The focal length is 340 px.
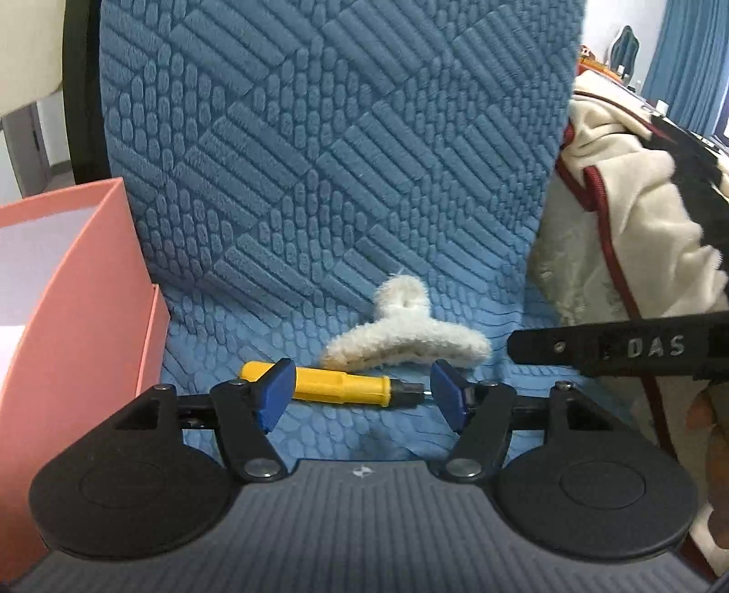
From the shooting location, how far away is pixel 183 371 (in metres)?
0.200

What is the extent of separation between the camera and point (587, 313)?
26.2cm

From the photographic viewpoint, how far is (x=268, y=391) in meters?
0.104

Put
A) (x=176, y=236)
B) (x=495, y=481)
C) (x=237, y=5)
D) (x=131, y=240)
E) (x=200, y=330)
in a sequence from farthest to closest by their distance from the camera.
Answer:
1. (x=200, y=330)
2. (x=176, y=236)
3. (x=131, y=240)
4. (x=237, y=5)
5. (x=495, y=481)

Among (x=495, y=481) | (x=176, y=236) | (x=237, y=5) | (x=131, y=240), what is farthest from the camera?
(x=176, y=236)

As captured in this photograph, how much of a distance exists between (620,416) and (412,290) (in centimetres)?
20.3

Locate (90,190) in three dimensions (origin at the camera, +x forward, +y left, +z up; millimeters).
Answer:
(143, 155, 55)

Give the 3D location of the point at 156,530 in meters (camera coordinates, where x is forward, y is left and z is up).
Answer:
(0.038, 0.034, -0.040)

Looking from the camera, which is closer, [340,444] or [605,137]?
[340,444]

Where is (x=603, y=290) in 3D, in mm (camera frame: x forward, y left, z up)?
(247, -204, -2)

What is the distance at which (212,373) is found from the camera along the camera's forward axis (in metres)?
0.203

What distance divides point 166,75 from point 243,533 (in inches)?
8.13

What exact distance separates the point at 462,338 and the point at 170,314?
8.09 inches

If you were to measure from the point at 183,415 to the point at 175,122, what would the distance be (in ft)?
0.524

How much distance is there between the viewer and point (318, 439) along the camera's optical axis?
0.184 m

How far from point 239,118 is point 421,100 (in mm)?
116

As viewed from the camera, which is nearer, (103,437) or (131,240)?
(103,437)

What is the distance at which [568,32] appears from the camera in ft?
0.605

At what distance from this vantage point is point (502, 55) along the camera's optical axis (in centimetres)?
19.4

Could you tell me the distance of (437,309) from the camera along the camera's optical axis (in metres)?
0.269

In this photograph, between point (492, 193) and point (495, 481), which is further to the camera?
point (492, 193)

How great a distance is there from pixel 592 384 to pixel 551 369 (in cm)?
4.0

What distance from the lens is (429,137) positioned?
0.220m
